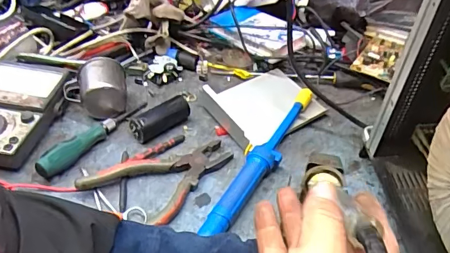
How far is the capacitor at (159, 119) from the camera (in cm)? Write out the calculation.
Edges: (132, 134), (188, 103)
Actual size ≈ 9.0 cm
Size in the image = √((188 − 132)² + (134 − 103)²) = 64 px
Focal length ≈ 430 px
Distance = focal length × actual size / size in the image = 430 × 9.0 / 64 = 60.5 cm
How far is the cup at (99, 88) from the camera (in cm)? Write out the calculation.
Edges: (63, 88), (127, 88)
Actual size ≈ 9.2 cm
Size in the image = 127 − 63 = 64 px
Distance = focal length × actual size / size in the image = 430 × 9.2 / 64 = 61.8 cm
